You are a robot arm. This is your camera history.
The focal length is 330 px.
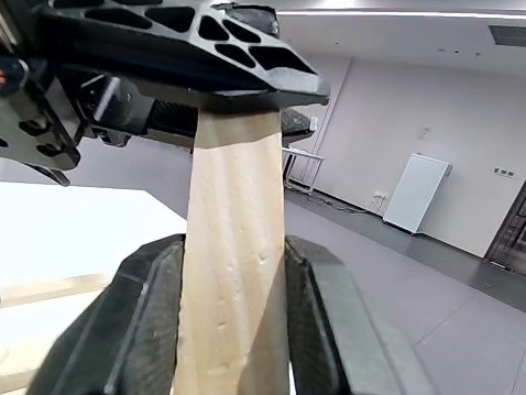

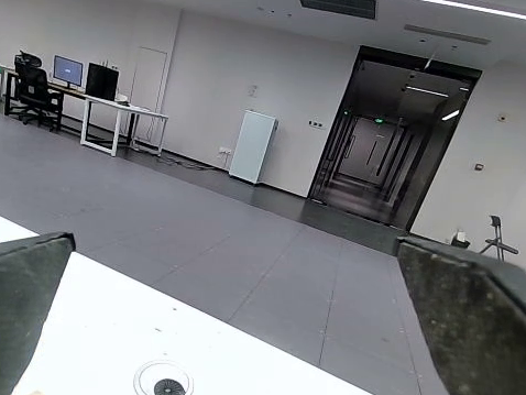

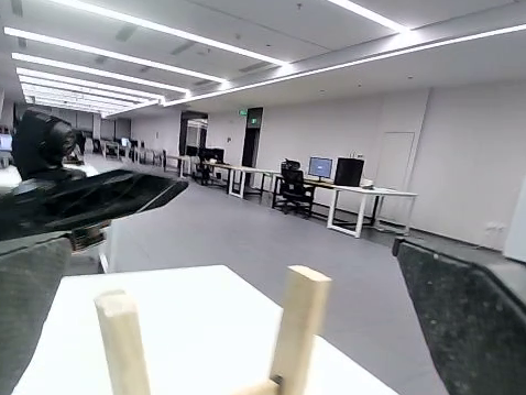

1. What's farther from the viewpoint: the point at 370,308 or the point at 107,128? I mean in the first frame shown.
point at 107,128
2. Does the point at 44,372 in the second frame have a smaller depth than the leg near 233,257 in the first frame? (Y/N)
N
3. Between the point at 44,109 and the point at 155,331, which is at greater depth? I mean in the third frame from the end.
point at 44,109
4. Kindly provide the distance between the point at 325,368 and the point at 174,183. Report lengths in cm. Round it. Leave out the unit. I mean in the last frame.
47
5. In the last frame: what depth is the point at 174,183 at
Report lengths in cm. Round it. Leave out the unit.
20
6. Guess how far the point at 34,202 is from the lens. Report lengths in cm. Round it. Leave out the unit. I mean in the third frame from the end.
58
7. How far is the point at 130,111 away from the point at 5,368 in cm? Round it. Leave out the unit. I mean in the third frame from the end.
24
